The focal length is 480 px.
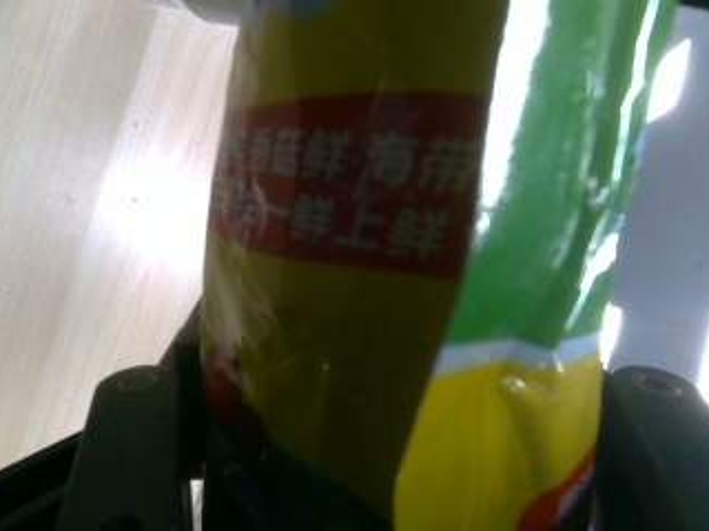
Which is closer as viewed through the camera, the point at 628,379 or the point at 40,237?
the point at 628,379

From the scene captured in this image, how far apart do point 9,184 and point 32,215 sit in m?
0.02

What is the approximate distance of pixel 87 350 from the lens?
24.7 cm

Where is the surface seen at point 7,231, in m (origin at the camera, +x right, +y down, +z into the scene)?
(-0.134, -0.013, 0.176)

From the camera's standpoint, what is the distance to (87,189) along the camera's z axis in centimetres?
21.4

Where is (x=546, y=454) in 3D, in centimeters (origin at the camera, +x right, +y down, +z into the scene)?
(2.3, 2.3, 5.9)

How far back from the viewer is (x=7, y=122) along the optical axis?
16.3 centimetres

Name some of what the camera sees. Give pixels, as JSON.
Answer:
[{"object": "red band", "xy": [351, 184]}]

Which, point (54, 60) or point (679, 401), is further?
point (54, 60)

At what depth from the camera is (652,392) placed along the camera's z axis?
0.243 feet

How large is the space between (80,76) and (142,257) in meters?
0.11

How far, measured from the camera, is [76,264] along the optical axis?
0.22 metres

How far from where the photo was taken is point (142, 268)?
11.08 inches

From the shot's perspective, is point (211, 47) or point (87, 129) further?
point (211, 47)

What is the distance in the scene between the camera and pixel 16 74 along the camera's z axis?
0.16m

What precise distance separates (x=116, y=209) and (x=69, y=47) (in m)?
0.08

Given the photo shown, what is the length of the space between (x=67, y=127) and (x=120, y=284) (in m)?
0.10

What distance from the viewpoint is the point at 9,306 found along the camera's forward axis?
18.6 centimetres
